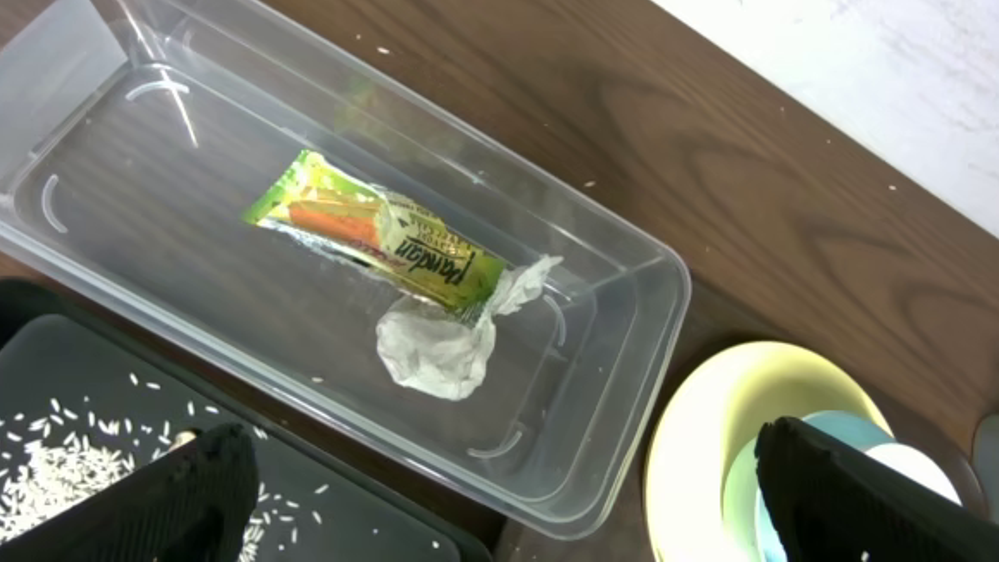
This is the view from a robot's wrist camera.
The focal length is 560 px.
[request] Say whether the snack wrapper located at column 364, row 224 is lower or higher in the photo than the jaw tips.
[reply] higher
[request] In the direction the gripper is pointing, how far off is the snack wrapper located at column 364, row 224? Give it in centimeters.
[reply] 20.6 centimeters
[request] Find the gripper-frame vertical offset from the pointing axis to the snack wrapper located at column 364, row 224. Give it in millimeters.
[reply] 47 millimeters down
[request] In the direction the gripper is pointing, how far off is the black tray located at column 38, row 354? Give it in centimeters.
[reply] 14.7 centimeters
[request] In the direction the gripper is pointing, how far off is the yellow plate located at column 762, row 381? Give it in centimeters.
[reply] 21.2 centimeters
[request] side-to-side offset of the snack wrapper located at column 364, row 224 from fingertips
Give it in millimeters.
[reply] 74 millimeters left
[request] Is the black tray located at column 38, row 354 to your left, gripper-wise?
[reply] yes
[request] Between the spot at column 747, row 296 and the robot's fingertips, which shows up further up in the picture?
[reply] the spot at column 747, row 296
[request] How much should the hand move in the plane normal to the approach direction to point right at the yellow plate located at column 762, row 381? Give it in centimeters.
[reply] 16.5 centimeters right and 15.7 centimeters down
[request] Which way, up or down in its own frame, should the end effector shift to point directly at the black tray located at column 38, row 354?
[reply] down
